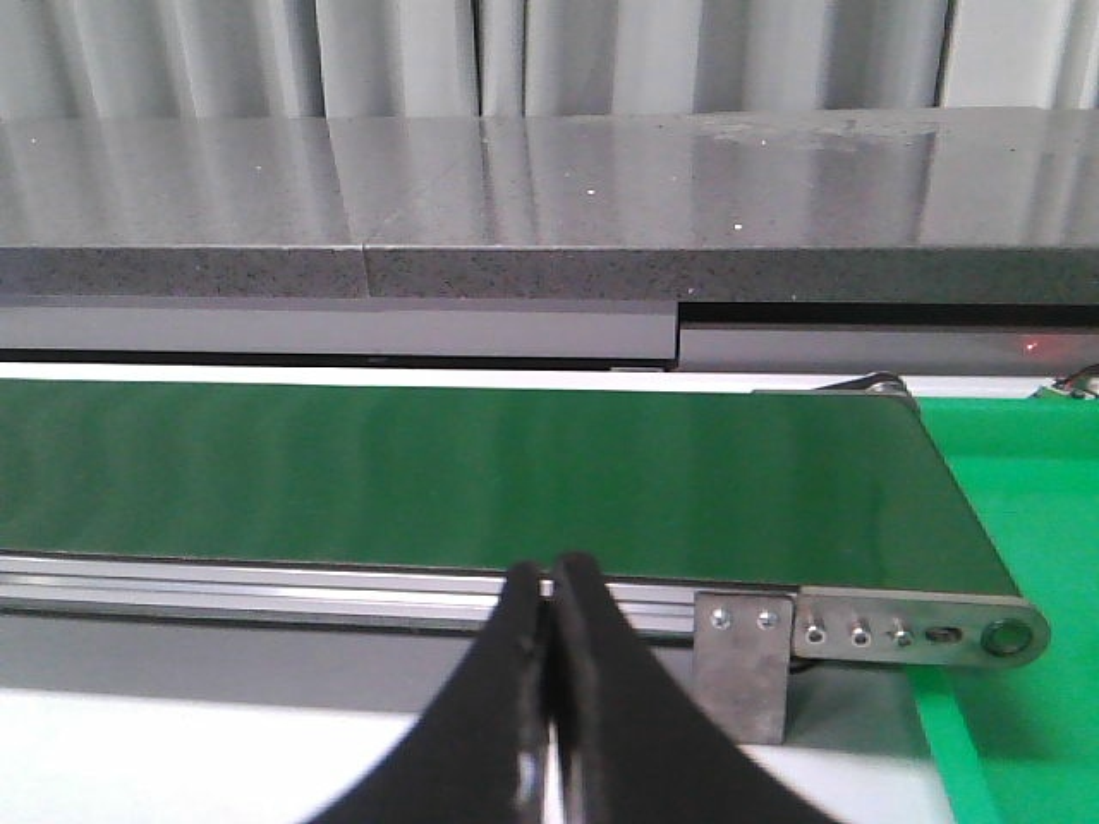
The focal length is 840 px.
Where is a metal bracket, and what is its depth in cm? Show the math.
Position in the image: (742, 627)
Edges: (694, 667), (787, 667)
Size in the image = 787 - 694 = 93 px
Real size: about 3.2 cm
Distance = focal length * real size / size in the image = 840 * 3.2 / 93 = 28.9 cm
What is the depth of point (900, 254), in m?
0.54
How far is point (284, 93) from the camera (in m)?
1.08
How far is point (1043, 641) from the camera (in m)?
0.28
